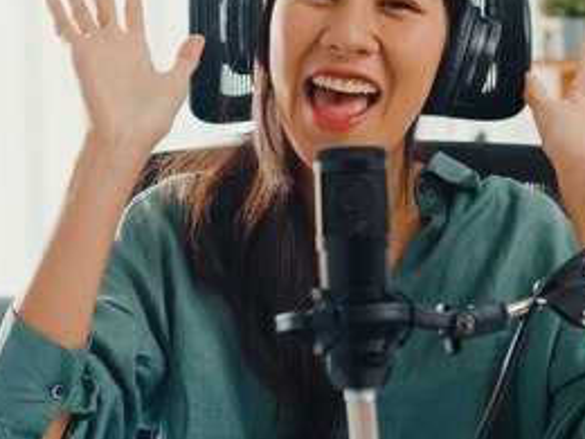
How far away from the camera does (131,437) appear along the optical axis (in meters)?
1.48

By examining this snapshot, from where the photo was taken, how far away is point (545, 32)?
441 centimetres

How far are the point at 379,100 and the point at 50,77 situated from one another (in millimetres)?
2768

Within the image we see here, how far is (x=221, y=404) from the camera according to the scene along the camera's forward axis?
1485 millimetres

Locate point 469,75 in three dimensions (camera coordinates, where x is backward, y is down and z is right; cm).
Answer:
(-147, -14, 17)

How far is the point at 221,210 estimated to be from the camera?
5.16 ft

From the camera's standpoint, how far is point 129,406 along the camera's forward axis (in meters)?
1.46

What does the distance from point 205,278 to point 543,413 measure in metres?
0.35

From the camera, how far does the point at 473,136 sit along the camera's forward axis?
4.42 m

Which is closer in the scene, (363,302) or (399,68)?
(363,302)

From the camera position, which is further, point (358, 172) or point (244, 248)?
point (244, 248)

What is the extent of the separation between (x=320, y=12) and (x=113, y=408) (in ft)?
1.33

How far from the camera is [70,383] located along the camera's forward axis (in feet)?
4.35

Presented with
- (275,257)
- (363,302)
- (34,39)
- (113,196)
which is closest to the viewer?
(363,302)

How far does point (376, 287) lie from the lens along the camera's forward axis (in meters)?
0.85

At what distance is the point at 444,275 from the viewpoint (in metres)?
1.53

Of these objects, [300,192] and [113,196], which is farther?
[300,192]

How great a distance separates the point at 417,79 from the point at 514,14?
0.61 ft

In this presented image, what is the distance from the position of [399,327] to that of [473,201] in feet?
2.44

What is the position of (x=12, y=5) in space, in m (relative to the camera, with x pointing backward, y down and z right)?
(-4.03, -0.55, -0.72)

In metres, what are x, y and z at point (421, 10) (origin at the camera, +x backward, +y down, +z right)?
(-1.44, -0.19, 0.12)

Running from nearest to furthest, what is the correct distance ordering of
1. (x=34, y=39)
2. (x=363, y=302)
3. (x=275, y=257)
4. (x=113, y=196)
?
(x=363, y=302) < (x=113, y=196) < (x=275, y=257) < (x=34, y=39)

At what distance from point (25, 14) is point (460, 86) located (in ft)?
8.96
